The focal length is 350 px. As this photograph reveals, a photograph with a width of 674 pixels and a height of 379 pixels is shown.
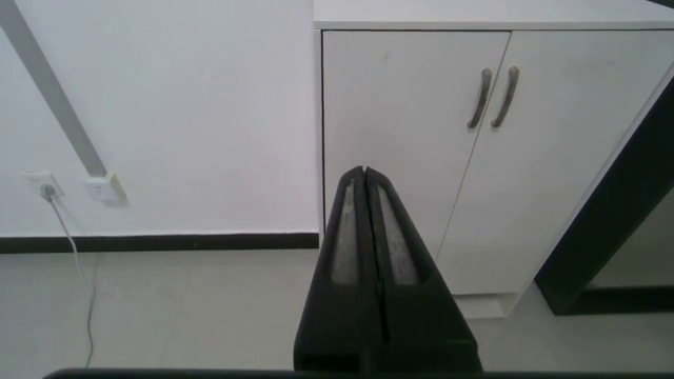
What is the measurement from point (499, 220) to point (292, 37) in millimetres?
569

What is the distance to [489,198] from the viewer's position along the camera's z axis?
25.93 inches

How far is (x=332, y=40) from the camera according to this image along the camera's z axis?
43.2 cm

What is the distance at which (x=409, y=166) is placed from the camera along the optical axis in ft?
1.925

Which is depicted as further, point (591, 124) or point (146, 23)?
point (146, 23)

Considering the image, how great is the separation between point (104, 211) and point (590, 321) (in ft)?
4.835

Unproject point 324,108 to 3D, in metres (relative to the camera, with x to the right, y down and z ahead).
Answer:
(-0.016, -0.121, 0.494)

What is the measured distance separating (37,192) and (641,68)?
1.379 m

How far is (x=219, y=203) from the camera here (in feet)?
3.342

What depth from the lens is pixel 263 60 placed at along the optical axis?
2.429 ft

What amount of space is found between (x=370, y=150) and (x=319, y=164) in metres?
0.085

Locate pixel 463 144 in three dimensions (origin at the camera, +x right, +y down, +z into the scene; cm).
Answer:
(21.0, -8.1, 56.6)

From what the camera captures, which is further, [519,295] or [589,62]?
[519,295]

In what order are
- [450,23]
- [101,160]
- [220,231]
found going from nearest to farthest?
[450,23]
[101,160]
[220,231]

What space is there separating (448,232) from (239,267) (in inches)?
26.50

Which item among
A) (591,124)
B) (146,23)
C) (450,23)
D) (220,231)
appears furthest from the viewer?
(220,231)

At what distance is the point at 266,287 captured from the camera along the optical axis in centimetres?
104.7

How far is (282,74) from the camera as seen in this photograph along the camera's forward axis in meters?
0.762

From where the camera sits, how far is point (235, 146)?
885mm

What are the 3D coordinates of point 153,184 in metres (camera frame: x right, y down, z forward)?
(-0.509, -0.025, 0.957)

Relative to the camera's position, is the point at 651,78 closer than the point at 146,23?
Yes

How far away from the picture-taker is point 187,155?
89.6 cm

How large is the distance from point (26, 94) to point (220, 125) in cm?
42.5
